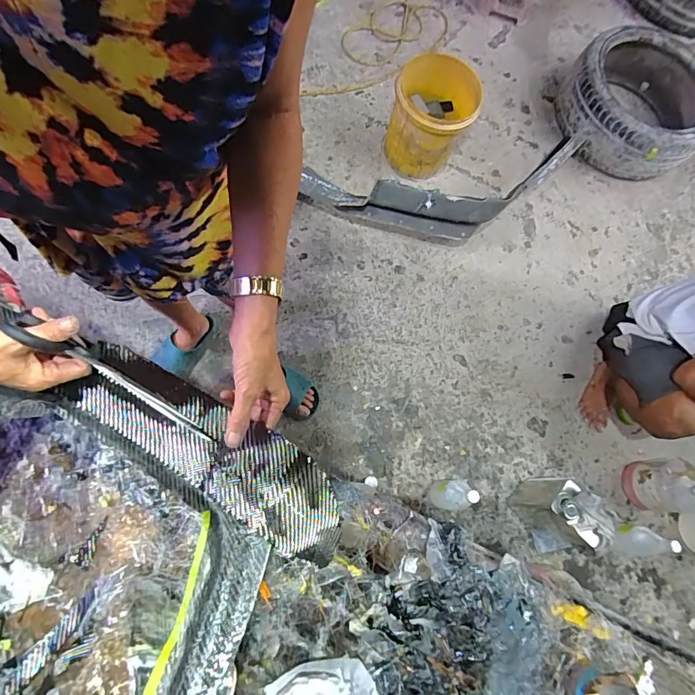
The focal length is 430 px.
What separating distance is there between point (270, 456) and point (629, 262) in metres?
1.903

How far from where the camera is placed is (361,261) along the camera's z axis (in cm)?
156.0

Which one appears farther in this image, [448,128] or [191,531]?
[448,128]

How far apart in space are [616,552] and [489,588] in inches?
41.15

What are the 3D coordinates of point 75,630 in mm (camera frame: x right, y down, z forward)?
(-315, 328, 499)

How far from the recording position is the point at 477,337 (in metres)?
1.543

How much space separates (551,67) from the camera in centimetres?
212.9

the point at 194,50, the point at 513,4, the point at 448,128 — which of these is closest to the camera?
the point at 194,50

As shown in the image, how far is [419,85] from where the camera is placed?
1503 millimetres

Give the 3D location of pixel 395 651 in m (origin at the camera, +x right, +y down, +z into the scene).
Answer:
(0.060, 0.377, 0.534)

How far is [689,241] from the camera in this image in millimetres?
1923

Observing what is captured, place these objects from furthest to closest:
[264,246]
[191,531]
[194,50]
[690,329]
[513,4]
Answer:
1. [513,4]
2. [690,329]
3. [191,531]
4. [264,246]
5. [194,50]

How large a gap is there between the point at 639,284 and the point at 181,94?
1.959 m

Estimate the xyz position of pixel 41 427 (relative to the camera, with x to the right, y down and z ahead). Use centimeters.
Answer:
(-39.4, 10.3, 55.5)

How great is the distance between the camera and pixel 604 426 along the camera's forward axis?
4.945 ft

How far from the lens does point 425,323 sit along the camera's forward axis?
1.531 meters

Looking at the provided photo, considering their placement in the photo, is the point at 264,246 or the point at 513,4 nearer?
the point at 264,246

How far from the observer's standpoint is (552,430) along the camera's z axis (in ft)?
4.829

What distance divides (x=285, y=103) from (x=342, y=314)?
1.088m

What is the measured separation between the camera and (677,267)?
1.835m

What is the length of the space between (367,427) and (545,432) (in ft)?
2.018

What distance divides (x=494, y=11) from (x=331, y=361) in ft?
6.413

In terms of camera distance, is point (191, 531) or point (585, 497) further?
point (585, 497)
